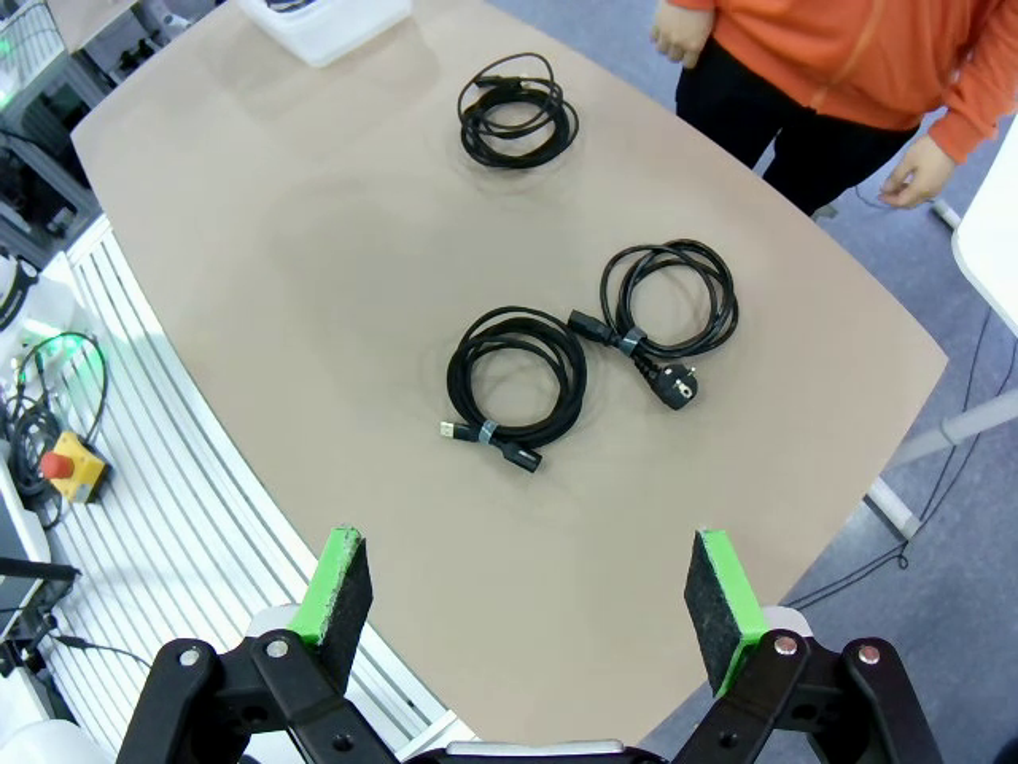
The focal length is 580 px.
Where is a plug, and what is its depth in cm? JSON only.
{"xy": [673, 385], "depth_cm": 47.9}
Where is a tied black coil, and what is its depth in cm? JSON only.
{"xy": [543, 94], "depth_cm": 61.6}
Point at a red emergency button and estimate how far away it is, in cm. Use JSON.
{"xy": [58, 468], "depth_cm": 61.1}
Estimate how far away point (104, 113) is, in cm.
73.3
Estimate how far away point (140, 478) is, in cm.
69.6
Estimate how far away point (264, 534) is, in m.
0.658
